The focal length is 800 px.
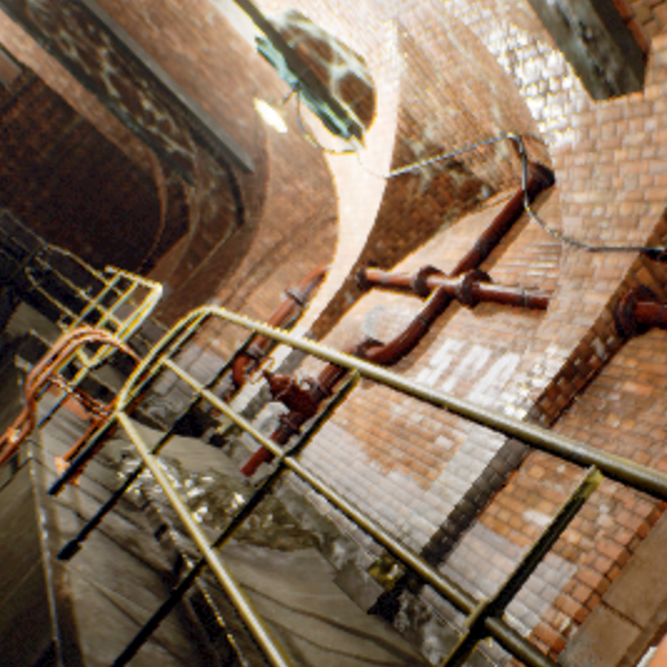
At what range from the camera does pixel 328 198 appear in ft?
45.8

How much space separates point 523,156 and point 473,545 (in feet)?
13.2

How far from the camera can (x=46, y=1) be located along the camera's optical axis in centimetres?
1728

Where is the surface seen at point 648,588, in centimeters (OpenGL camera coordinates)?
(160, -130, -374)

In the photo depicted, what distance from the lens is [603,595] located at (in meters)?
3.93

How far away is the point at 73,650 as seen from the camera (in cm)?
273

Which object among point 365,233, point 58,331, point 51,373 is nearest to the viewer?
point 51,373

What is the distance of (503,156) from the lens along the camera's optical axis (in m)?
8.70

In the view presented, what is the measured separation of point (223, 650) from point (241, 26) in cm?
785

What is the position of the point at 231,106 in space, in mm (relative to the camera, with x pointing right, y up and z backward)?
(-1415, 3380, -13853)

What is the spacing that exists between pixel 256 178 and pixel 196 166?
4.38 m

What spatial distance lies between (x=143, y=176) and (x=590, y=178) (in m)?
19.4

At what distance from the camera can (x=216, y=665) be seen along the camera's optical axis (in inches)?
140

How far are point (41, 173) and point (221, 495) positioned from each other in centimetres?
1864

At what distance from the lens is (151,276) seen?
77.0ft

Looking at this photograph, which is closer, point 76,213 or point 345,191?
point 345,191

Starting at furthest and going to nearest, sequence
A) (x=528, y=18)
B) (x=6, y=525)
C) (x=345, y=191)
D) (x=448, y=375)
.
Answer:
1. (x=345, y=191)
2. (x=448, y=375)
3. (x=528, y=18)
4. (x=6, y=525)

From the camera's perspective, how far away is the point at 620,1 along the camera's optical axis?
523 centimetres

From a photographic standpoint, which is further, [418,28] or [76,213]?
[76,213]

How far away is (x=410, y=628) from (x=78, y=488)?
7.21 ft

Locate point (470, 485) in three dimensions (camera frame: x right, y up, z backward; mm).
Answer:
(951, -1061, -5373)

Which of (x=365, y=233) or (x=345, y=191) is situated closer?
(x=365, y=233)

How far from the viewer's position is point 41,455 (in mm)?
5327
